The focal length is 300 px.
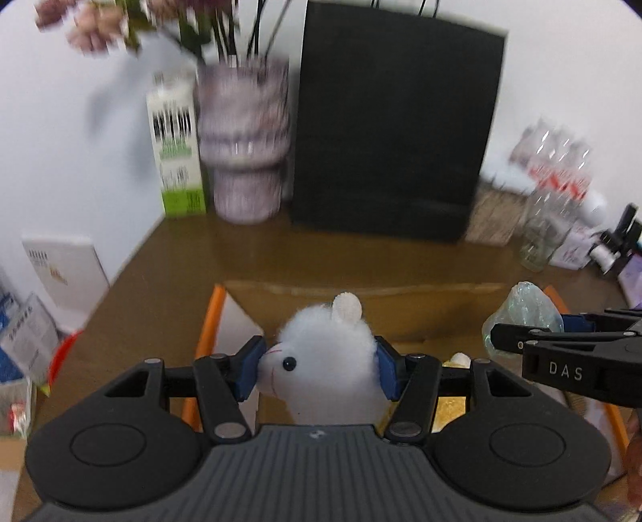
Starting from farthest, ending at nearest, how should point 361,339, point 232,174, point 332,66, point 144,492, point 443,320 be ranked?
point 232,174, point 332,66, point 443,320, point 361,339, point 144,492

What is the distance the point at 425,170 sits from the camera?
1.210 feet

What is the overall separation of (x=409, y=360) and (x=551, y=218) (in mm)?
483

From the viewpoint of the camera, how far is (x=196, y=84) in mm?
338

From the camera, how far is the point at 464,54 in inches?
10.33

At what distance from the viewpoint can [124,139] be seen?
466 mm

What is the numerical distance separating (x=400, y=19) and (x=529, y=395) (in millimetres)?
385

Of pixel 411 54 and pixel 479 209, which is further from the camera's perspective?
pixel 479 209

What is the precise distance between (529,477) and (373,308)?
22.1 cm

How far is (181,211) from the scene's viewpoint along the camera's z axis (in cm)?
45.1

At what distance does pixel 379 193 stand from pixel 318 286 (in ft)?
0.513

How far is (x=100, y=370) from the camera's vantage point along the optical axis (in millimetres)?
229

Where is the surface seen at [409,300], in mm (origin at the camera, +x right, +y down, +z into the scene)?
(79, 28, 251)

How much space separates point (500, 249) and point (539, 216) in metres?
0.093

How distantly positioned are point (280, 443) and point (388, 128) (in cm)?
37.2

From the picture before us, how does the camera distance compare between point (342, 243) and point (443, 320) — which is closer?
point (443, 320)

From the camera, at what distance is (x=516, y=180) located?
0.363 metres

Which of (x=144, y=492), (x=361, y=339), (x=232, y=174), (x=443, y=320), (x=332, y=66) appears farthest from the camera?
(x=232, y=174)

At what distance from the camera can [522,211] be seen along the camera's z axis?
15.37 inches

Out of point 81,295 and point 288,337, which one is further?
point 81,295

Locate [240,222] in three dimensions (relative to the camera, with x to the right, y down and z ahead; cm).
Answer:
(-11.9, -7.1, 44.2)

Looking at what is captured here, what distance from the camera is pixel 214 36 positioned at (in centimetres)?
27.3

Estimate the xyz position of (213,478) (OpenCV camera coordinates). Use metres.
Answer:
(-0.019, 0.039, 0.043)
